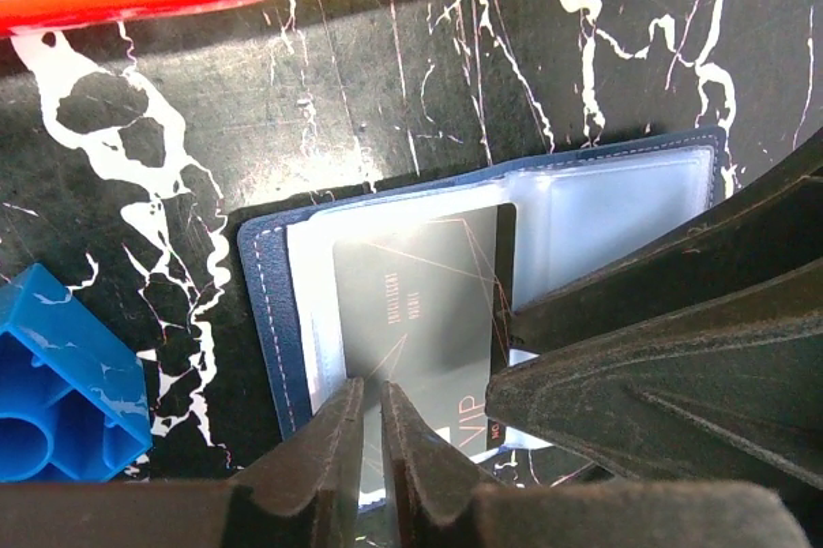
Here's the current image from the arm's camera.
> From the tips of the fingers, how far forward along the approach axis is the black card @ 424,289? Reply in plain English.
Depth-wise, along the approach, the black card @ 424,289 lies in front of the fingers by 0.021m.
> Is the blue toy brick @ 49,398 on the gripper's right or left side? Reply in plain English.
To line up with the blue toy brick @ 49,398, the gripper must shift left.
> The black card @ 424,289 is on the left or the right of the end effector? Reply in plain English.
Measured against the claw, the black card @ 424,289 lies right.
